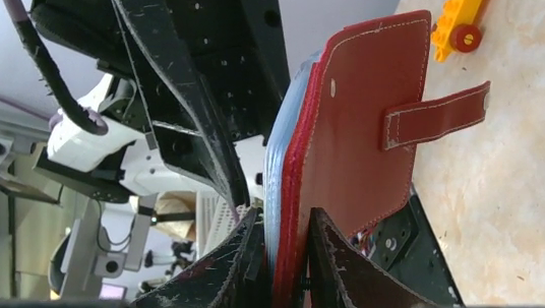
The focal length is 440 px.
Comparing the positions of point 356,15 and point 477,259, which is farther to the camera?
point 356,15

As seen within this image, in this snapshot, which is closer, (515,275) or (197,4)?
(197,4)

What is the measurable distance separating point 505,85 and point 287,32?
0.436 meters

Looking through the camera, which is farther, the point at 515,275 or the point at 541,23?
the point at 541,23

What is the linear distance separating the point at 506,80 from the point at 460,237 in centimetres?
14.2

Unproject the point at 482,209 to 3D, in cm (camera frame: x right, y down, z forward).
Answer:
(17.6, 4.7, 35.6)

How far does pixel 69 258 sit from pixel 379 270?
0.666 metres

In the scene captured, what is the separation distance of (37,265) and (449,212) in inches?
182.67

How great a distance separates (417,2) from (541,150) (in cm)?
34.2

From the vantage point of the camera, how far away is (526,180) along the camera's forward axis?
12.42 inches

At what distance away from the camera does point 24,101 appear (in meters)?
0.816

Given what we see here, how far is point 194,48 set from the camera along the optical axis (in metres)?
0.224

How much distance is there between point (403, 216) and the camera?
0.468 meters

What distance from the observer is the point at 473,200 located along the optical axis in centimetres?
37.0

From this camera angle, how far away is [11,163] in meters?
0.852

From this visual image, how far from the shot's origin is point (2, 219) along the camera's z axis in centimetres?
416.3

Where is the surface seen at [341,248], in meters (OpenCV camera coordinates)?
(0.016, 0.022, 0.103)

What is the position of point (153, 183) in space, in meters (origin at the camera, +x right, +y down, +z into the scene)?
(-0.145, 0.036, 0.548)

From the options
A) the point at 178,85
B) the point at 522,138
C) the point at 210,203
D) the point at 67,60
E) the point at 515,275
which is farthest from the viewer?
the point at 210,203

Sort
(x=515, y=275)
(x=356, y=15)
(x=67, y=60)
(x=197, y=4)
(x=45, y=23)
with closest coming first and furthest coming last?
1. (x=197, y=4)
2. (x=45, y=23)
3. (x=515, y=275)
4. (x=356, y=15)
5. (x=67, y=60)

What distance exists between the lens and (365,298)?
0.243 feet

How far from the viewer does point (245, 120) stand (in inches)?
9.48

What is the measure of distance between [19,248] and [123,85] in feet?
14.963
